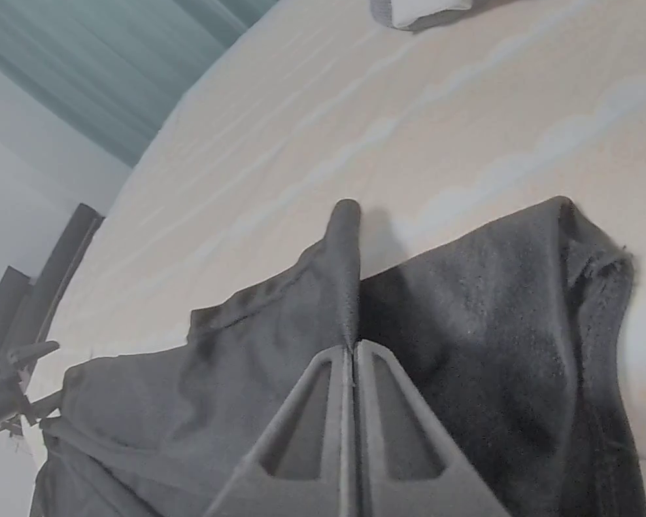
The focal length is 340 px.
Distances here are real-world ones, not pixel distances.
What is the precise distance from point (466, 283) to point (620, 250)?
0.048 m

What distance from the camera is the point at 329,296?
136 mm

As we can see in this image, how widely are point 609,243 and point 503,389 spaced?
5.3 cm

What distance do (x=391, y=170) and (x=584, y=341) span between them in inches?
4.75

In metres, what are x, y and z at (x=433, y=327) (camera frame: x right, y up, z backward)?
(0.035, -0.023, -0.106)

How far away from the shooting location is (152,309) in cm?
33.2

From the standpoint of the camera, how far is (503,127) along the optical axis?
12.8 centimetres

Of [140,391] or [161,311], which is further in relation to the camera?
[161,311]

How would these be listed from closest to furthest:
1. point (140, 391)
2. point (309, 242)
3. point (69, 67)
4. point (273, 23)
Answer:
point (309, 242) → point (140, 391) → point (273, 23) → point (69, 67)

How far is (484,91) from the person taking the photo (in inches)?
5.61

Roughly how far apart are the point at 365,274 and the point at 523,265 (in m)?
0.071

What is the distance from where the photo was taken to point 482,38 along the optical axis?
0.157 metres

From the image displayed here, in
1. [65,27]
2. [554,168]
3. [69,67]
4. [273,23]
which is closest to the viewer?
[554,168]

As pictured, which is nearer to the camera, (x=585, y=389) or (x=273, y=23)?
(x=585, y=389)

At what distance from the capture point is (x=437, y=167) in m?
0.148

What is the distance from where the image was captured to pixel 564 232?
88mm

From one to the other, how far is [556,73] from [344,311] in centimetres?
13.6

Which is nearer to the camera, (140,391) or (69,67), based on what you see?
(140,391)

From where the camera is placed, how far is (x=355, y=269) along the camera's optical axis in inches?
5.16

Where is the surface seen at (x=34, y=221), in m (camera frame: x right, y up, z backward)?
(-2.042, 0.145, -2.002)

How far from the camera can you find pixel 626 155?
85 millimetres

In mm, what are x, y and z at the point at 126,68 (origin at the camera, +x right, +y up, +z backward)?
(-1170, 1029, -1603)

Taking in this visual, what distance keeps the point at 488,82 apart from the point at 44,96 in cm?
284.1
